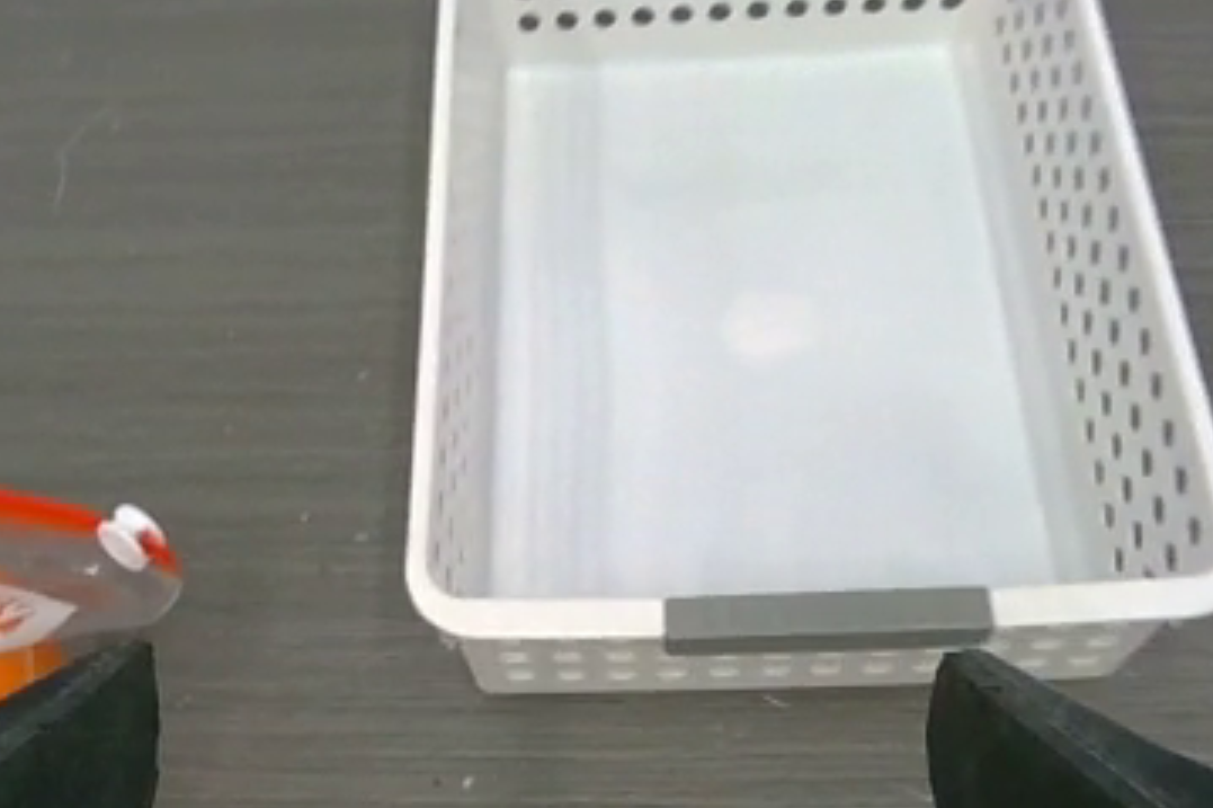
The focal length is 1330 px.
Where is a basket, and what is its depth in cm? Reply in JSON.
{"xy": [1150, 370], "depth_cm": 36.5}
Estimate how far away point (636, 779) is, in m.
0.391
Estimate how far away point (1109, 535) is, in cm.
39.2
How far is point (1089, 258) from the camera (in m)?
0.406
